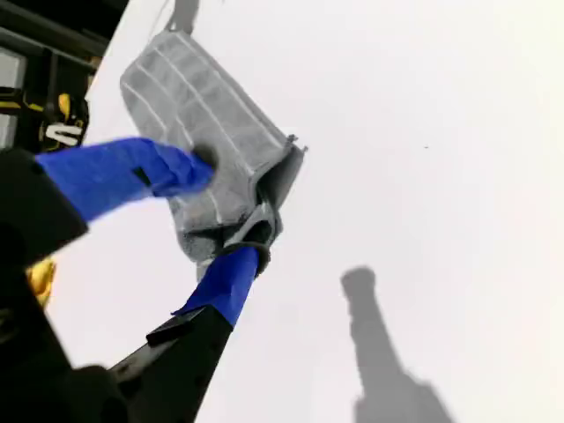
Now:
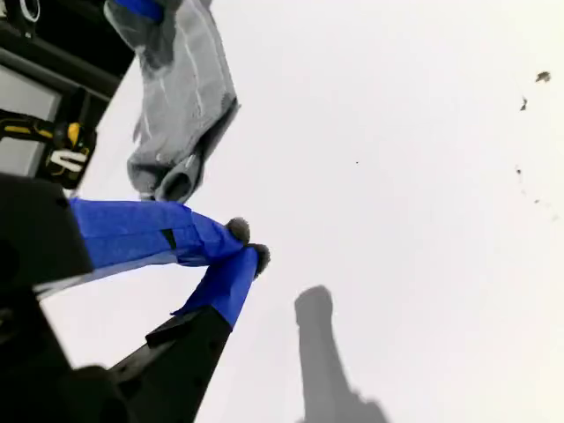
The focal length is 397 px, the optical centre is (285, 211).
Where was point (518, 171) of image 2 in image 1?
out of view
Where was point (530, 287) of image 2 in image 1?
out of view
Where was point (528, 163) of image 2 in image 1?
out of view
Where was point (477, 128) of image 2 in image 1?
out of view
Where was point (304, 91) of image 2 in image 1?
[370, 83]
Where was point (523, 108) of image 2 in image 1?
out of view
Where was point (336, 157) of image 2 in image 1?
[416, 150]
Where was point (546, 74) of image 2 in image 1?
out of view
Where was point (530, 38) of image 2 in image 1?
out of view
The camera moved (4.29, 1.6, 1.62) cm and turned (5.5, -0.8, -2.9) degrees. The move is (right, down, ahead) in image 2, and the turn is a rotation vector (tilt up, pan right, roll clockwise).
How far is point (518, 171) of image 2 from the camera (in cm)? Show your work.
Match in image 1: out of view, so can't triangulate
Estimated depth ≈ 10.7 cm
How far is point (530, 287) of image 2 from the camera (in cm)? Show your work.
Match in image 1: out of view, so can't triangulate
Estimated depth ≈ 9.6 cm
